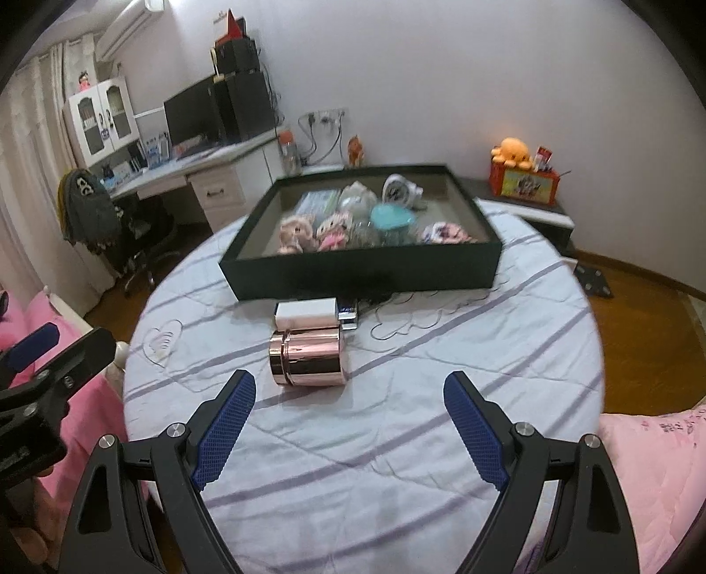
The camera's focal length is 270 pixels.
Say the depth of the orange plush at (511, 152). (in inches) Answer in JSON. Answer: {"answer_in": 35}
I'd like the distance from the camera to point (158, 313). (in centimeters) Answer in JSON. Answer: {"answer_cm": 29}
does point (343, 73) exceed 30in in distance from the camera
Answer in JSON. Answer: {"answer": true}
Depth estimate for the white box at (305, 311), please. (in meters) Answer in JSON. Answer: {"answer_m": 0.22}
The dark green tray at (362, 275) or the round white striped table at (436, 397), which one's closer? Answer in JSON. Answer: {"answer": "round white striped table"}
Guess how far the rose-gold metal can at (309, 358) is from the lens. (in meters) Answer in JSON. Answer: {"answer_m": 0.18}
